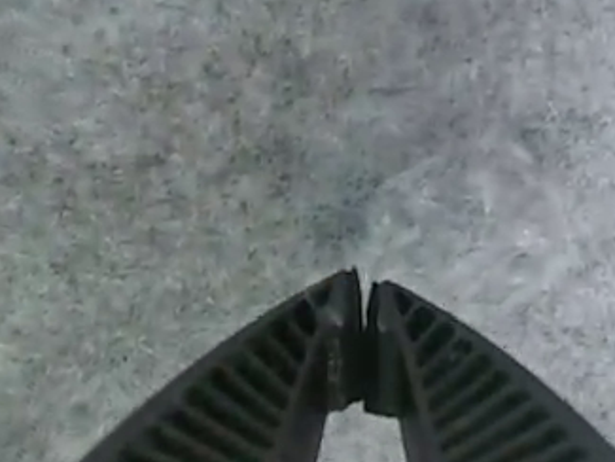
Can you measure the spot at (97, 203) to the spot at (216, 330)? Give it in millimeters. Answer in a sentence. A string stretched from the spot at (97, 203) to the spot at (216, 330) would measure 38 millimetres.
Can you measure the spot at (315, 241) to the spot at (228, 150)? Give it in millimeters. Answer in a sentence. A string stretched from the spot at (315, 241) to the spot at (228, 150) would measure 29 millimetres.
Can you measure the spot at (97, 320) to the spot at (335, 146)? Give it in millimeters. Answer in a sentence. A string stretched from the spot at (97, 320) to the spot at (335, 146) would measure 65 millimetres.
